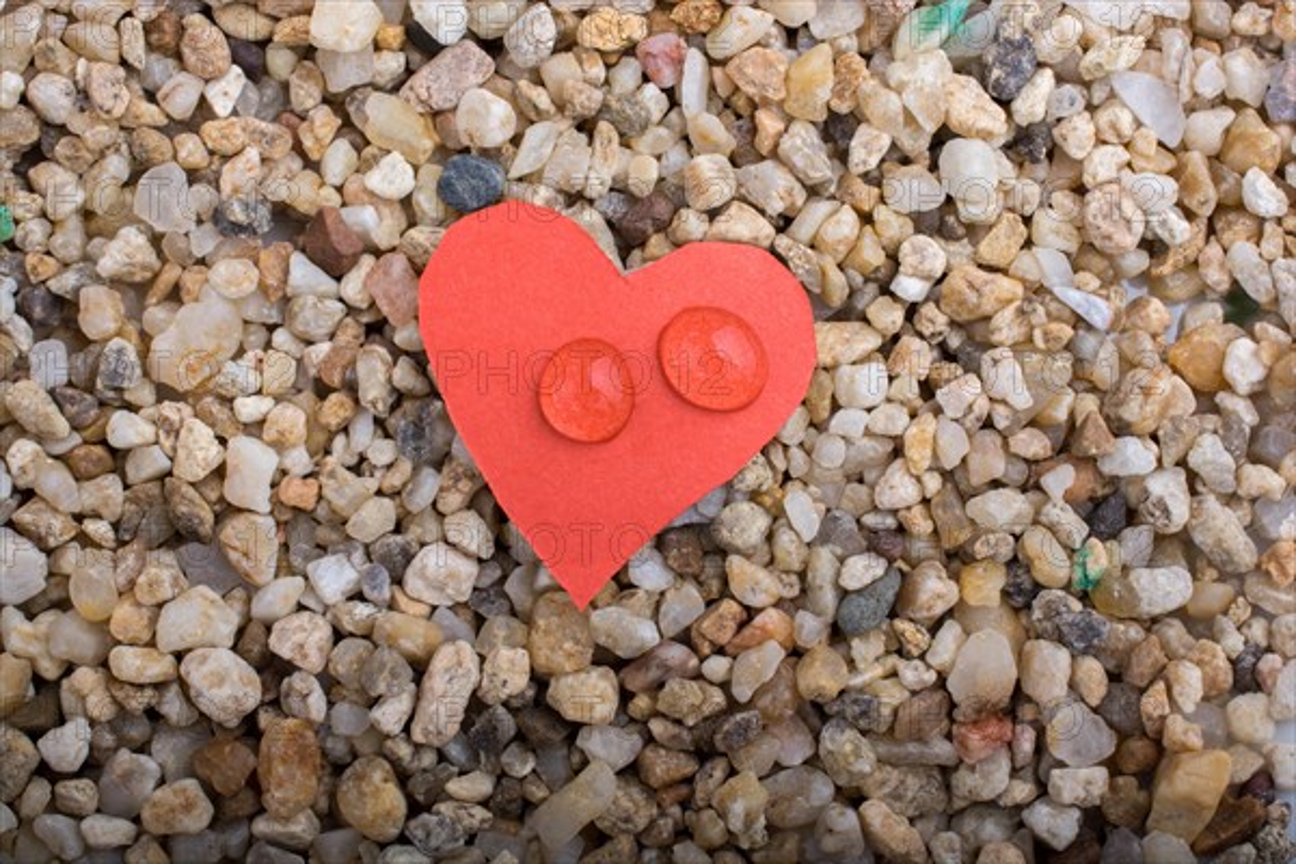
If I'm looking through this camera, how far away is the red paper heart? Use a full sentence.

In camera coordinates, the red paper heart has a depth of 26.7 cm.

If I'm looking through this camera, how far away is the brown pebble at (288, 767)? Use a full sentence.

Seen from the camera, the brown pebble at (288, 767) lies at a depth of 26.6 cm.

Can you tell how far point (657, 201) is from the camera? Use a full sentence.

Seen from the camera, point (657, 201) lies at a depth of 27.3 cm.

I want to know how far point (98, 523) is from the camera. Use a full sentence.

The distance from the camera to point (98, 523) is 26.9 cm.

